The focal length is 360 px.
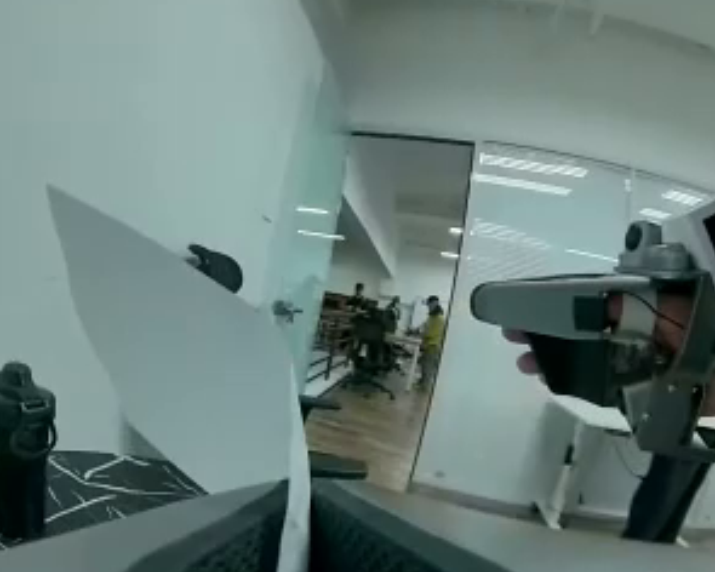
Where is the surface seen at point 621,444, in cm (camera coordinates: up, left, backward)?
(-74.0, -130.8, -152.6)

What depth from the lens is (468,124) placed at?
2.51 meters

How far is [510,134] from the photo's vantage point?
2406 mm

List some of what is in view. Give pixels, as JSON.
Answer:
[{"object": "sheet", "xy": [170, 359]}]

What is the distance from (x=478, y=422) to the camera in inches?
84.91

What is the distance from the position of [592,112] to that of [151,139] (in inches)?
105.56

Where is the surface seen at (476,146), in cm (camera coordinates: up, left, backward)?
(96.3, -83.2, -245.7)

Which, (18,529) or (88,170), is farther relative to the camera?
(88,170)

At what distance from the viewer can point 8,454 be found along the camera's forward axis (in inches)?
10.89

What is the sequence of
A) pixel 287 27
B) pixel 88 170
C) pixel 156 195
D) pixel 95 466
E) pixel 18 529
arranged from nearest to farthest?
pixel 18 529, pixel 95 466, pixel 88 170, pixel 156 195, pixel 287 27

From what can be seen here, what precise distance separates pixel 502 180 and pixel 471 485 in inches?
78.27

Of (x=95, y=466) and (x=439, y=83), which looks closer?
(x=95, y=466)

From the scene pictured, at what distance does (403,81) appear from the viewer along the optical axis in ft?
8.67

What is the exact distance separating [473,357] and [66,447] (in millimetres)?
2124

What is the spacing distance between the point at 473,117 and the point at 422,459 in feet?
7.76

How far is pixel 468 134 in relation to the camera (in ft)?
8.20

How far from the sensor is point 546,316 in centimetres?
21.6

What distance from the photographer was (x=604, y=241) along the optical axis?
2.18 m
